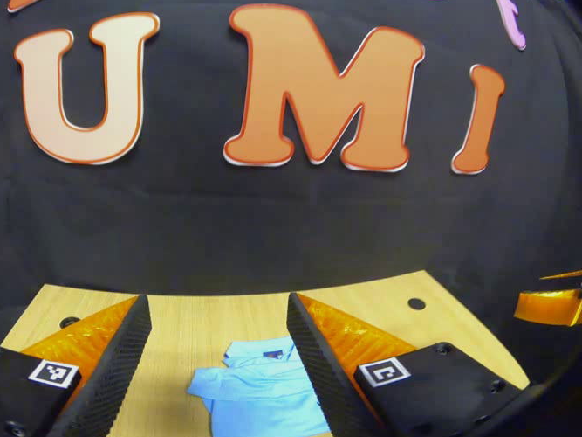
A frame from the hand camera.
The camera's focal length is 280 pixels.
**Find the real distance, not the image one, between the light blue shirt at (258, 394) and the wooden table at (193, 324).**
24.7 cm

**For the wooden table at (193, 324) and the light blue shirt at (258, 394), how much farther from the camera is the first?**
16.0 cm

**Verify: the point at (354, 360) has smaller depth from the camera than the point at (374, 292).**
yes

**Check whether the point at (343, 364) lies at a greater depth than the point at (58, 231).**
no

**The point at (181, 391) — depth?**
38.5 cm

